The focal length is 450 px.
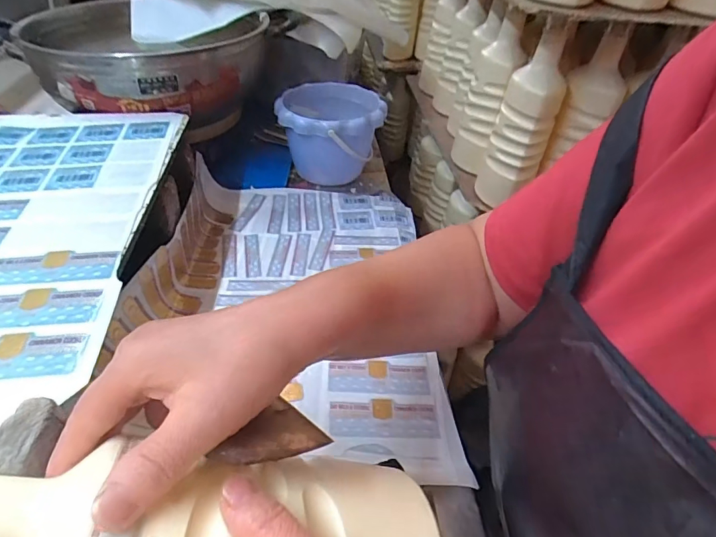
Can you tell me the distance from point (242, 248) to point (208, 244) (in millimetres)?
47

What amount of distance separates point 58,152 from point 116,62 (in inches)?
5.00

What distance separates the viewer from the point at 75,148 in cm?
47.3

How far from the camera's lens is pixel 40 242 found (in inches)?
13.94

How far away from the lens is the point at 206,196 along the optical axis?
62.3 centimetres

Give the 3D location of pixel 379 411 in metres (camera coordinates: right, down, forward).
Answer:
(0.018, 0.129, 0.411)

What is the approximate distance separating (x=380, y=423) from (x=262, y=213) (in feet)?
1.156

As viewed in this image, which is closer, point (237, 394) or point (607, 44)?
point (237, 394)

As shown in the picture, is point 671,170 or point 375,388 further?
point 375,388

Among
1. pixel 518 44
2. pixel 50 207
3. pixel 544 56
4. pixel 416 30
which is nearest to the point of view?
pixel 50 207

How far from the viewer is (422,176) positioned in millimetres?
1130

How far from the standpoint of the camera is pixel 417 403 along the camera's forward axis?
16.50 inches

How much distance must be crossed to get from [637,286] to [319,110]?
58.6 centimetres

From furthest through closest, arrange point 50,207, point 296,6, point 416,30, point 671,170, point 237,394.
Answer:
point 416,30
point 296,6
point 50,207
point 671,170
point 237,394

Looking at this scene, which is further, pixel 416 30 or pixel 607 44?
pixel 416 30

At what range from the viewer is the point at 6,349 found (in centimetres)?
27.9

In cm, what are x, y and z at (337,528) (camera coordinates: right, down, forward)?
(-1.0, 11.8, 20.4)

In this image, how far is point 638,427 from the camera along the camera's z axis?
20.8 cm

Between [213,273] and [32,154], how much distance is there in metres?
0.228

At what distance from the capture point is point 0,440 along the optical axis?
8.20 inches

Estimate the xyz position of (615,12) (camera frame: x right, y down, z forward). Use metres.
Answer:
(0.255, -0.255, 0.471)

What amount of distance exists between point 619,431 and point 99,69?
23.34 inches

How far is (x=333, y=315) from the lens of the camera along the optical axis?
23.8cm
